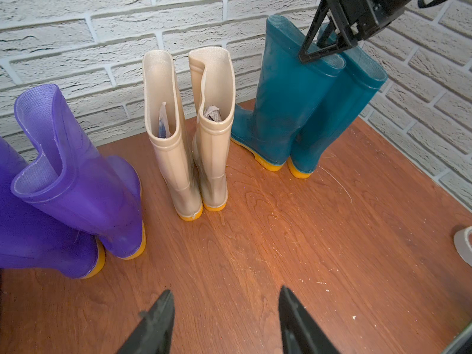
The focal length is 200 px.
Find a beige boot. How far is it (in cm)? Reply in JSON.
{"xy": [159, 78], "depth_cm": 30.2}
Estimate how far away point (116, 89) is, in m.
0.51
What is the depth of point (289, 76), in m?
0.33
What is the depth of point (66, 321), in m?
0.34
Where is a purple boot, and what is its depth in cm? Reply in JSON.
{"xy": [84, 188], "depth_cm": 20.6}
